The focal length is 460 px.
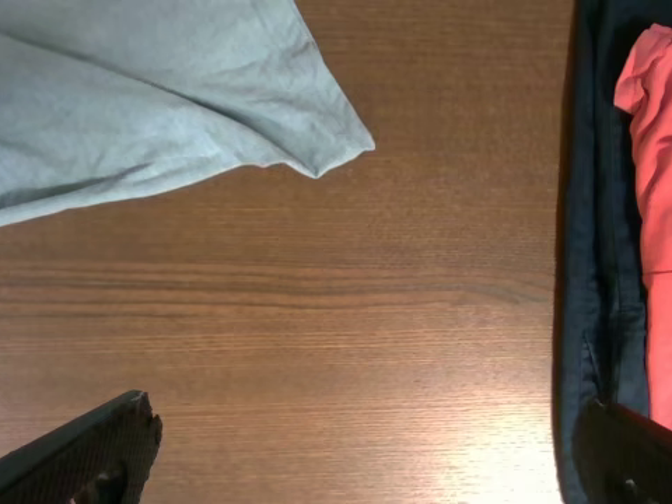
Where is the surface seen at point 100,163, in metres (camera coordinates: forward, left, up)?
(0.313, 0.157, 0.060)

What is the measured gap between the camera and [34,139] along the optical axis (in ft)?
1.023

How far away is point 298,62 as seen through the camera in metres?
0.317

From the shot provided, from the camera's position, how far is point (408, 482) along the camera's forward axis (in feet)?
1.055

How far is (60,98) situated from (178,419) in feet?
0.752

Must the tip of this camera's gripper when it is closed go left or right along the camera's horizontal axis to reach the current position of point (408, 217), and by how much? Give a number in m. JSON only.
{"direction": "right", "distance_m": 0.046}

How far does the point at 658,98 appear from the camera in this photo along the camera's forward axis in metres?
0.292

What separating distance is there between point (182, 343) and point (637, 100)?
354mm

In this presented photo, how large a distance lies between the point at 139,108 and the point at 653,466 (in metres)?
0.332

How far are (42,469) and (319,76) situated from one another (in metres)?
0.296

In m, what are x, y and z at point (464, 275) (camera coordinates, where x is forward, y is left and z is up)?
(0.321, -0.092, -0.017)

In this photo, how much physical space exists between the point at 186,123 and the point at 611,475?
12.09 inches

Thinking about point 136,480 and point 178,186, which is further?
point 178,186

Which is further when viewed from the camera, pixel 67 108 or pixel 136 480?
pixel 67 108

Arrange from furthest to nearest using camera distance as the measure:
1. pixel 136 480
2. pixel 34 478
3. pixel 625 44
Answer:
pixel 625 44
pixel 136 480
pixel 34 478

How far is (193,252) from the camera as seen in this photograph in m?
0.316

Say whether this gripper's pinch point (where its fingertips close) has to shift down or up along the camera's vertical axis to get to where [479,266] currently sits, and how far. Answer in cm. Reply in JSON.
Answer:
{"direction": "up", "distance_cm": 2.4}

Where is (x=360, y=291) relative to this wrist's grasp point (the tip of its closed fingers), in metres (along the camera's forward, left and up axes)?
(0.224, -0.012, 0.007)

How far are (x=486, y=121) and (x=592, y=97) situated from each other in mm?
78

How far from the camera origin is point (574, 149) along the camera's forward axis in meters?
0.315

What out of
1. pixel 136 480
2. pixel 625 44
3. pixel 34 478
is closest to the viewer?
pixel 34 478

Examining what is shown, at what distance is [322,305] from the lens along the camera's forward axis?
318mm

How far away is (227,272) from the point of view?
0.316 m

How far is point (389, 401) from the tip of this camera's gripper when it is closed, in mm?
239

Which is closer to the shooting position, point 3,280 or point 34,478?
point 34,478

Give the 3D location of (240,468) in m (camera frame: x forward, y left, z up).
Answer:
(0.318, 0.066, -0.150)

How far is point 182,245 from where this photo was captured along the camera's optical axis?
31.5 centimetres
